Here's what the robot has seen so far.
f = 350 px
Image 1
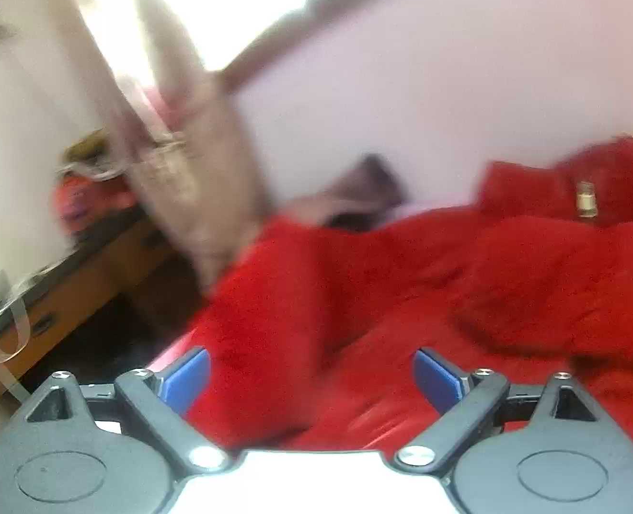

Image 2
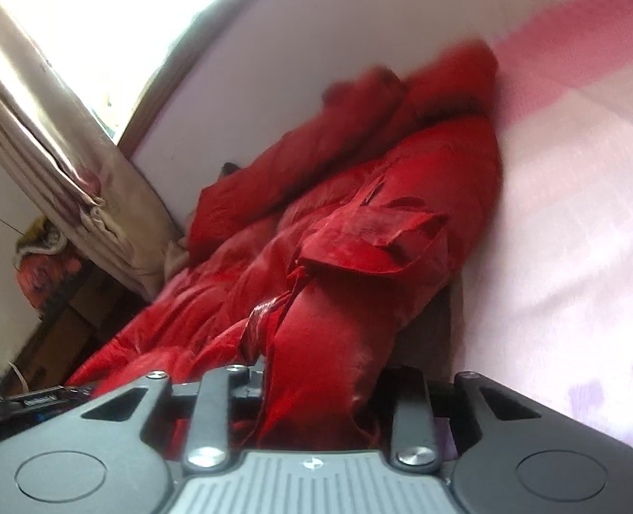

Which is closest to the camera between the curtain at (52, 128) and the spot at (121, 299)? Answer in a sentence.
Checking the curtain at (52, 128) against the spot at (121, 299), the one with less depth is the curtain at (52, 128).
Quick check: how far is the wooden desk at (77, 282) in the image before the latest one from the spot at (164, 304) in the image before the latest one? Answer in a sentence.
The real-world distance between the wooden desk at (77, 282) in the image before the latest one and the spot at (164, 304) in the image before the latest one is approximately 267mm.
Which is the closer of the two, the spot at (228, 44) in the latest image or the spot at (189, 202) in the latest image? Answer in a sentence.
Of the spot at (228, 44) in the latest image and the spot at (189, 202) in the latest image, the shallower in depth is the spot at (228, 44) in the latest image.
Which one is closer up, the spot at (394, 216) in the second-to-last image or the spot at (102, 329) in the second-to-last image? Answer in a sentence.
Of the spot at (394, 216) in the second-to-last image and the spot at (102, 329) in the second-to-last image, the camera is closer to the spot at (394, 216) in the second-to-last image.
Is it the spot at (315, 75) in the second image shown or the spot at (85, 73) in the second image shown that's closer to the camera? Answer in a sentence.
The spot at (315, 75) in the second image shown and the spot at (85, 73) in the second image shown differ in depth, and the closer of them is the spot at (315, 75) in the second image shown.
